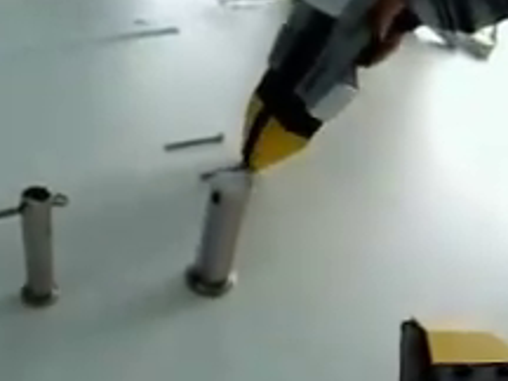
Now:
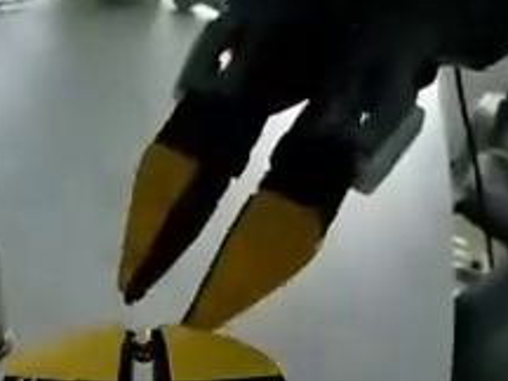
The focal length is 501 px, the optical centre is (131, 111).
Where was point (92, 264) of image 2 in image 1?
[314, 231]
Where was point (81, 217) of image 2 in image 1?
[306, 190]
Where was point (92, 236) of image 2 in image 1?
[316, 207]
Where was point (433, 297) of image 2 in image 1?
out of view
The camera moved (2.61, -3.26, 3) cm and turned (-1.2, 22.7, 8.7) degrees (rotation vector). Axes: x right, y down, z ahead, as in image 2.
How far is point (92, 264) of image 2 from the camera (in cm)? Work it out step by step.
In image 1: (314, 231)
Lens distortion: too large to triangulate
Depth by eye ≈ 29.6 cm
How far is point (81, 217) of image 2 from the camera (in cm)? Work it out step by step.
In image 1: (306, 190)
Lens distortion: too large to triangulate
Depth by eye ≈ 33.6 cm
